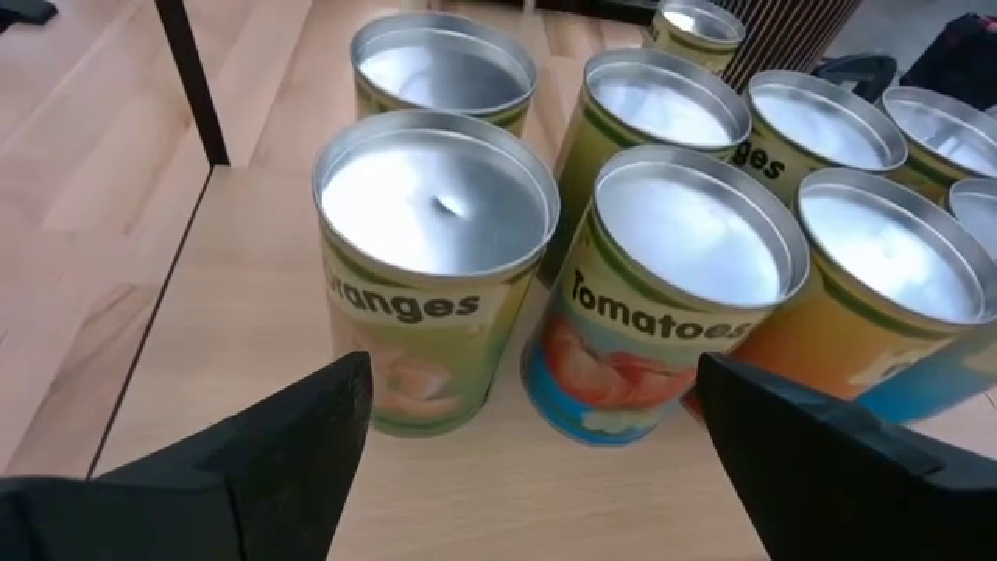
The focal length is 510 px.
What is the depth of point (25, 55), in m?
0.36
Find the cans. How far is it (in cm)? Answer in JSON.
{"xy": [436, 265], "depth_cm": 13.0}
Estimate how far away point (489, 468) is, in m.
0.20
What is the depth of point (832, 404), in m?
0.08
